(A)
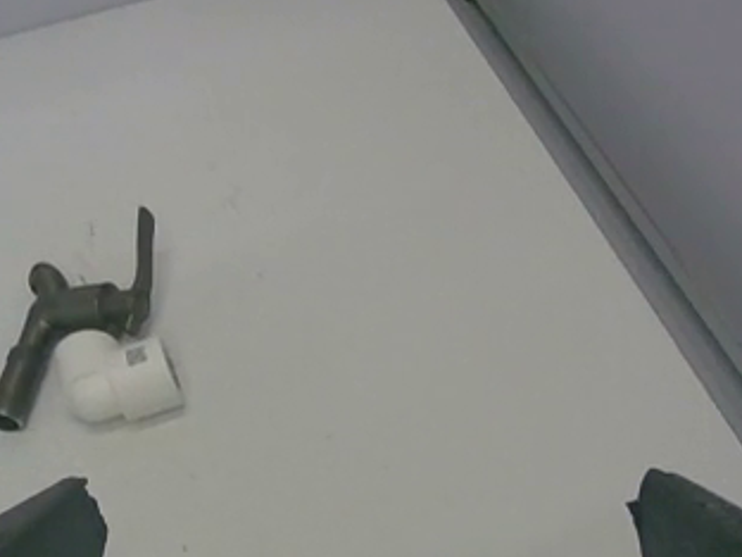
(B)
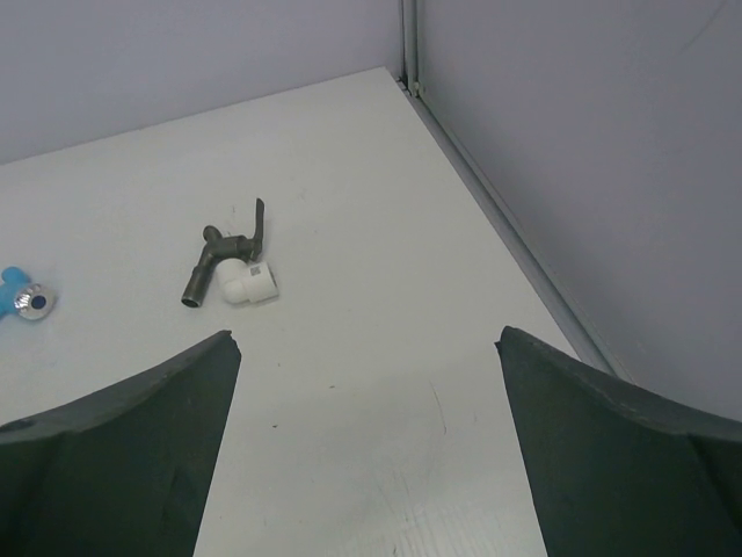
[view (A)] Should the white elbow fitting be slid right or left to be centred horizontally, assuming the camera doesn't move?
right
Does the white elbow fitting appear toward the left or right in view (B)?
left
